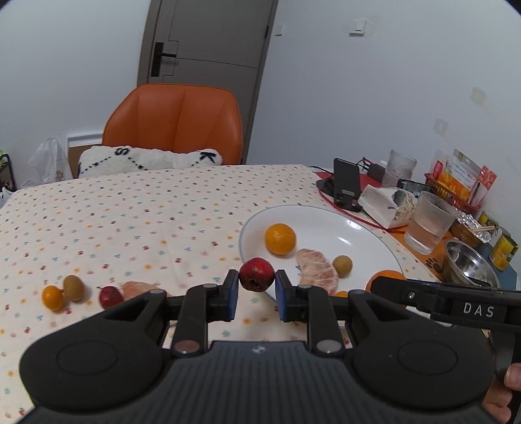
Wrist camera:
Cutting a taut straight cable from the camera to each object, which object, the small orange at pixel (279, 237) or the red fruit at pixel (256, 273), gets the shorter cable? The red fruit
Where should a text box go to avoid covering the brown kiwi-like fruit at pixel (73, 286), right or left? Right
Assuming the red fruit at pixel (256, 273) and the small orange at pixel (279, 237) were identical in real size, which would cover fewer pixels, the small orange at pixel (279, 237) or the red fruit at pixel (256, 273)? The small orange
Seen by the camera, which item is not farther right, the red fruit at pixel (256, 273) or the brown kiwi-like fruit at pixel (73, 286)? The brown kiwi-like fruit
